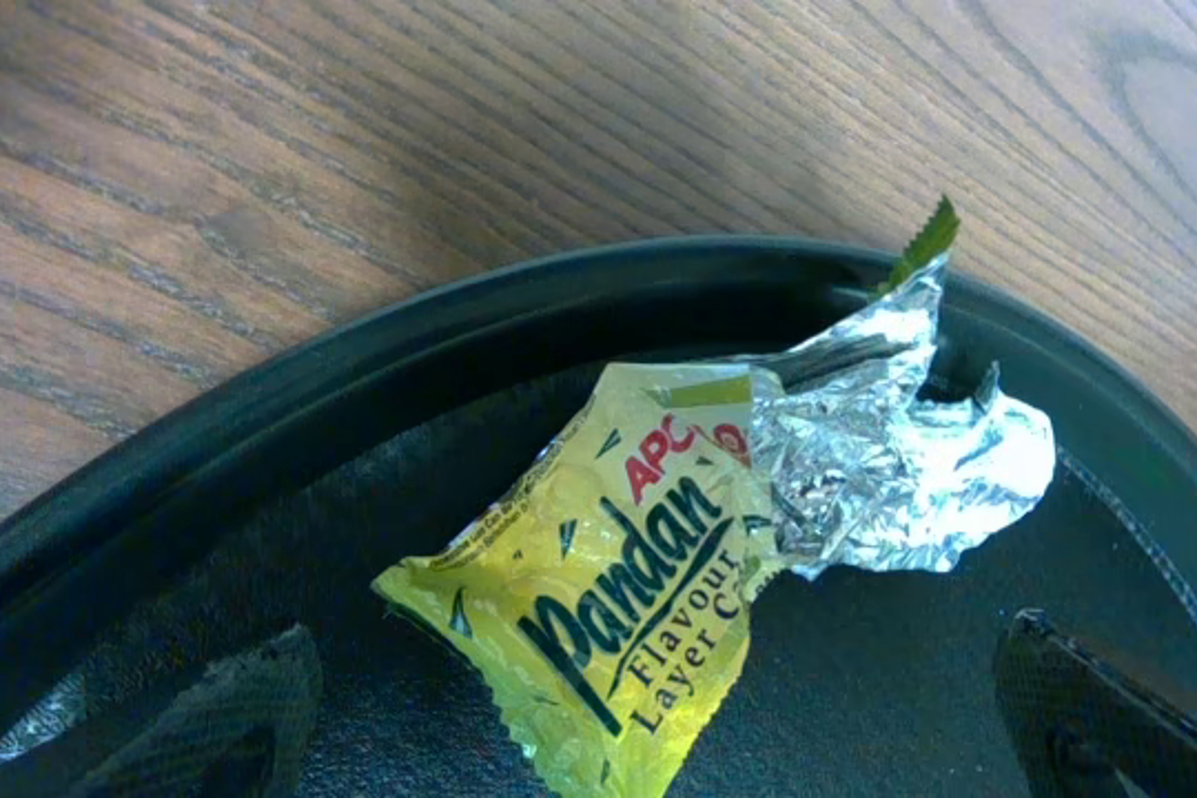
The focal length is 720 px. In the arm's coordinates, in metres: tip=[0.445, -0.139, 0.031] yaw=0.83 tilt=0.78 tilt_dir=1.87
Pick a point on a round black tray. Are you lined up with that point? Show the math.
Round black tray: at (147, 510)
Going straight down, the gripper lands at: (637, 651)
Offset right in the image ≈ -0.061 m
Offset up in the image ≈ 0.018 m
Image right, in the arm's axes = (cos(yaw), sin(yaw)) = (cos(0.83), sin(0.83)) = (0.675, 0.738)
Image up, in the arm's axes = (-sin(yaw), cos(yaw)) = (-0.738, 0.675)
Move = offset right * image right + offset up * image up = -0.061 * (0.675, 0.738) + 0.018 * (-0.738, 0.675) = (-0.054, -0.033) m
Target = tip + move = (0.445, -0.139) + (-0.054, -0.033) = (0.391, -0.172) m
Length of the move = sqrt((-0.054)^2 + (-0.033)^2) = 0.063 m
Lined up (within 0.02 m)? 0.063 >= 0.02, so no
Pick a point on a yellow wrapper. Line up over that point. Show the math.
Yellow wrapper: at (621, 579)
Going straight down, the gripper lands at: (637, 651)
Offset right in the image ≈ -0.003 m
Offset up in the image ≈ 0.009 m
Image right, in the arm's axes = (cos(yaw), sin(yaw)) = (cos(0.83), sin(0.83)) = (0.675, 0.738)
Image up, in the arm's axes = (-sin(yaw), cos(yaw)) = (-0.738, 0.675)
Move = offset right * image right + offset up * image up = -0.003 * (0.675, 0.738) + 0.009 * (-0.738, 0.675) = (-0.009, 0.004) m
Target = tip + move = (0.445, -0.139) + (-0.009, 0.004) = (0.436, -0.135) m
Length of the move = sqrt((-0.009)^2 + 0.004^2) = 0.010 m
Lined up already (within 0.02 m)? 0.010 < 0.02, so yes
